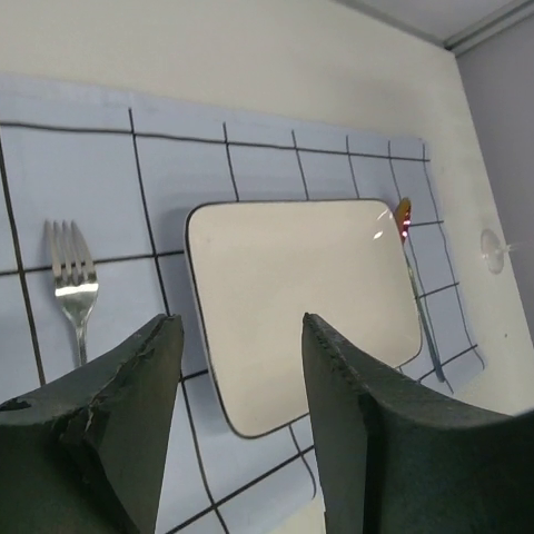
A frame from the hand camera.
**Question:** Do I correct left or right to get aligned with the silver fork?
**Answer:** Left

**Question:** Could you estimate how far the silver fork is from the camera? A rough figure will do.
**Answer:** 244 mm

